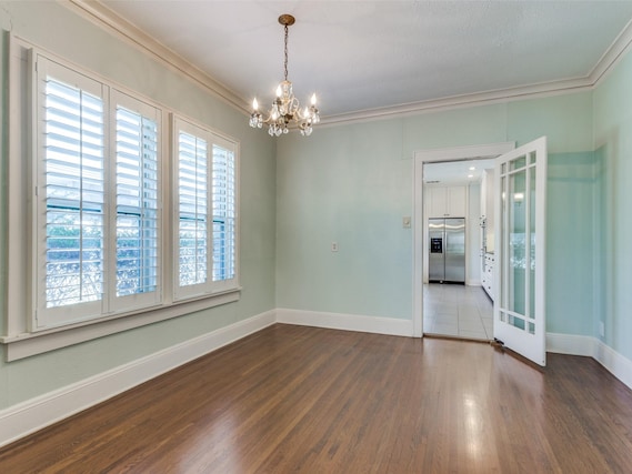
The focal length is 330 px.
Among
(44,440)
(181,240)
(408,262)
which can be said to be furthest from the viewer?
(408,262)

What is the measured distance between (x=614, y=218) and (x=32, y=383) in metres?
4.84

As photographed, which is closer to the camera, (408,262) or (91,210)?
(91,210)

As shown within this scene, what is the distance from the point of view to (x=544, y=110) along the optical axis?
375 cm

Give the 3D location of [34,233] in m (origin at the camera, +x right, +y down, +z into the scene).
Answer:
(-1.74, -0.02, 2.03)

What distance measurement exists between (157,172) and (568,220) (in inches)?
167

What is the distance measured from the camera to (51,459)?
71.8 inches

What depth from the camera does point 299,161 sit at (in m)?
4.88

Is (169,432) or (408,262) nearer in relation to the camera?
(169,432)

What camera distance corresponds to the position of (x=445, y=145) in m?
4.16

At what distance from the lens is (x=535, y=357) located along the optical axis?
10.9ft

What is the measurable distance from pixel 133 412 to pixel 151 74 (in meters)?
2.75

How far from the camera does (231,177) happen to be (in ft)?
12.9

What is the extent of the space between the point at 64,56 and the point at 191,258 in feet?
6.09

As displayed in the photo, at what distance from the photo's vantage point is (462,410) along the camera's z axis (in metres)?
2.43

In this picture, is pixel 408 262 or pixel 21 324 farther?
pixel 408 262

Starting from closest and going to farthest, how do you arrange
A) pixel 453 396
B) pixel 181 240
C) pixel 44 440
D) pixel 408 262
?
pixel 44 440, pixel 453 396, pixel 181 240, pixel 408 262

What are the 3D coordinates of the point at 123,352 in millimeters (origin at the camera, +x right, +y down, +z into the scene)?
(-1567, 942, 2680)

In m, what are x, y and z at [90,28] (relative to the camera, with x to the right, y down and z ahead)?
(-1.66, -1.54, 2.42)

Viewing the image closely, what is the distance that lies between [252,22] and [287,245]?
117 inches

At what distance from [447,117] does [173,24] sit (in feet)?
10.4

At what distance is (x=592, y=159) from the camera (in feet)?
11.7

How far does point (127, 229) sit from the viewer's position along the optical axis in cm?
264
